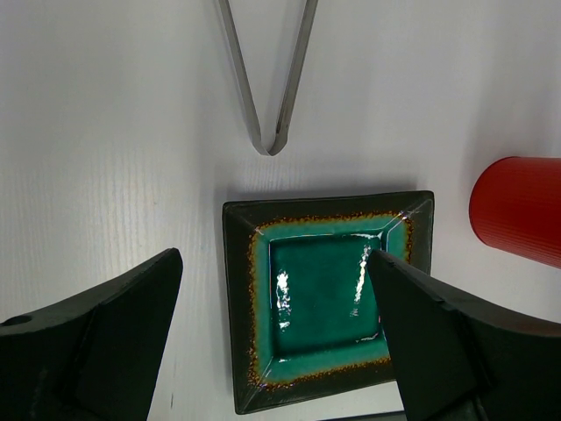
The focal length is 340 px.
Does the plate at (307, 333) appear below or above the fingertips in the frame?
below
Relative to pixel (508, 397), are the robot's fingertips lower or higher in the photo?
higher
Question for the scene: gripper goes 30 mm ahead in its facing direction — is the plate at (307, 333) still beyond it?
yes
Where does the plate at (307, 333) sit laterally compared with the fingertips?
right: 2.7 cm
